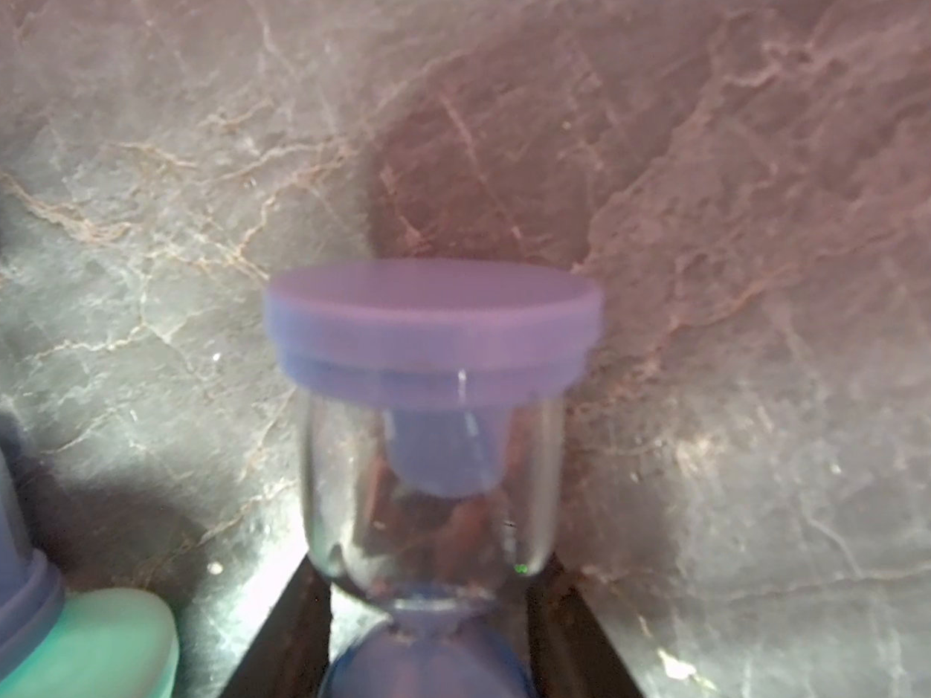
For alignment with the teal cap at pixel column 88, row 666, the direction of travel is left.
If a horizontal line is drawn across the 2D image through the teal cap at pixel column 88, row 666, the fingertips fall above it.
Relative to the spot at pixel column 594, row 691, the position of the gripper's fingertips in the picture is higher.
